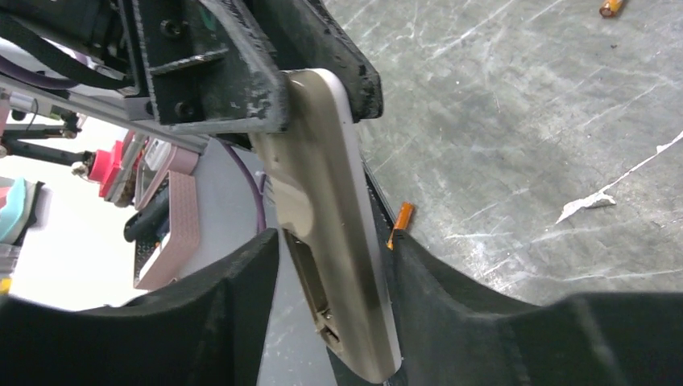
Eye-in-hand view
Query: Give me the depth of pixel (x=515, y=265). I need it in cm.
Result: 23.7 centimetres
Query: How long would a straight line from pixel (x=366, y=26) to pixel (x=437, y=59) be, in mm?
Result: 139 millimetres
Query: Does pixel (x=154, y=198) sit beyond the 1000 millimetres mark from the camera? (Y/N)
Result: N
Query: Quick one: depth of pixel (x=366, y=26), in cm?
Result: 43.3 centimetres
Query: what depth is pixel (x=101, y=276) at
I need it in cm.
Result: 161.8 centimetres
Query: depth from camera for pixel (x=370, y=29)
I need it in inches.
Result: 16.8 inches
